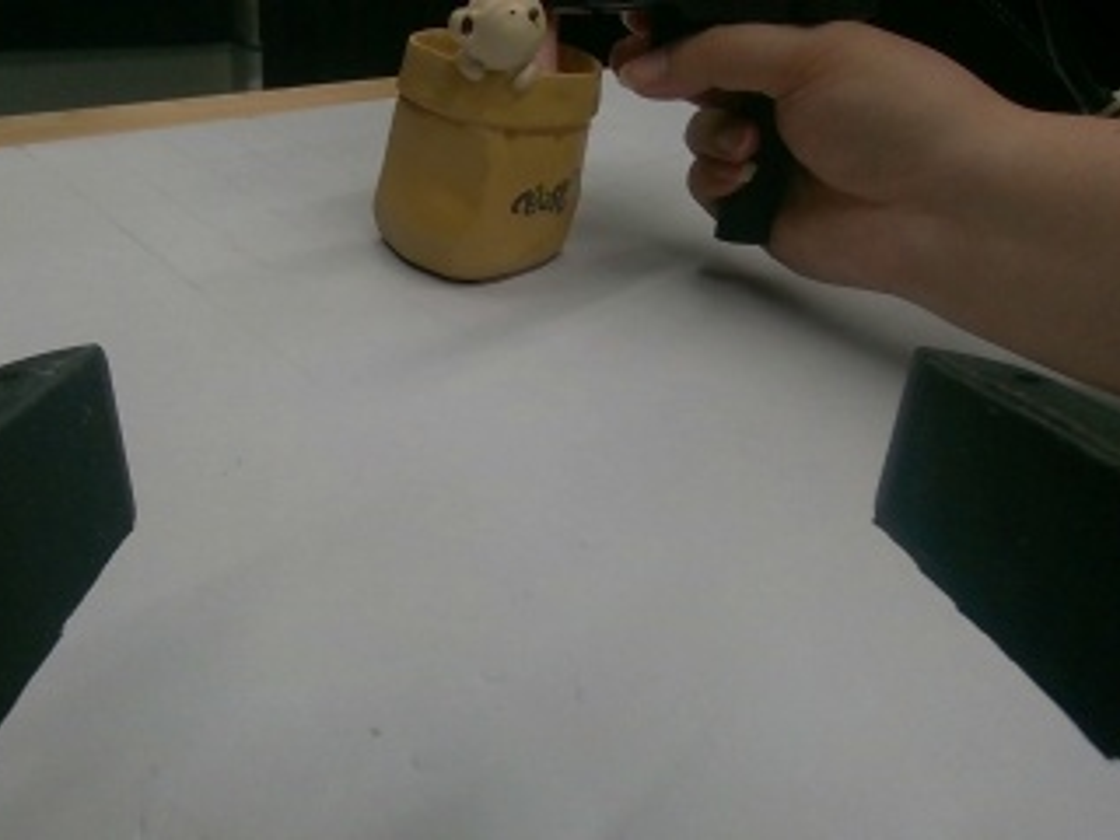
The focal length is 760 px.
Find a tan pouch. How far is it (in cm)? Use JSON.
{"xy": [484, 159], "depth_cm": 26.5}
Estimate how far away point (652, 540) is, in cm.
19.6
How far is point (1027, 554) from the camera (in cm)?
6.9
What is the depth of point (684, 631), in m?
0.17
